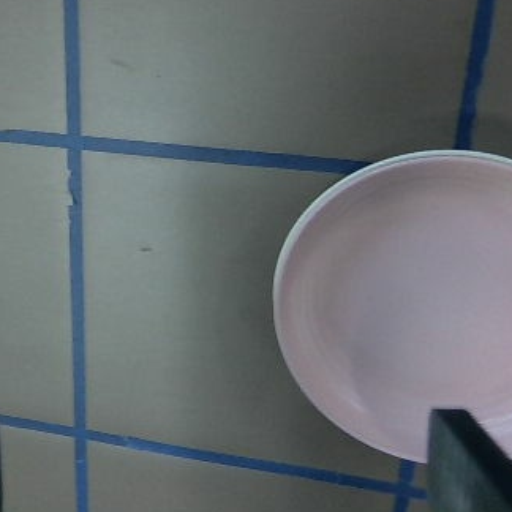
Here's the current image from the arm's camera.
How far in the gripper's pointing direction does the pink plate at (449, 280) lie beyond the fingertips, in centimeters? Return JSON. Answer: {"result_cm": 29.3}
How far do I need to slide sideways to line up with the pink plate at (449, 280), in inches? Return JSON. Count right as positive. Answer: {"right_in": 6.7}
